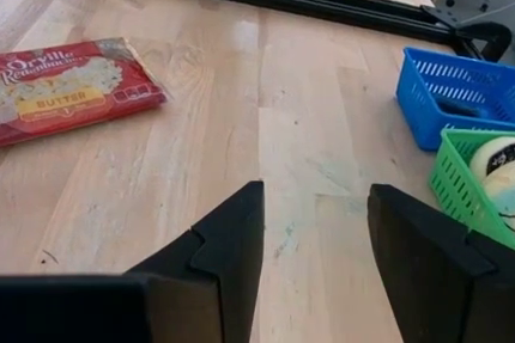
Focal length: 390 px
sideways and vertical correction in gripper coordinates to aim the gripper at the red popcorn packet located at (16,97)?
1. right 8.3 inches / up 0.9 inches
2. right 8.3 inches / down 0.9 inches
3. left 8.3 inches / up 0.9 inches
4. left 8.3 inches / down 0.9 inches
4
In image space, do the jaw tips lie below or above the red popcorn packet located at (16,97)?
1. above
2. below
2
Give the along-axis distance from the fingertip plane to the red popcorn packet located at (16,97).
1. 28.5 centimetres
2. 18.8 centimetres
2
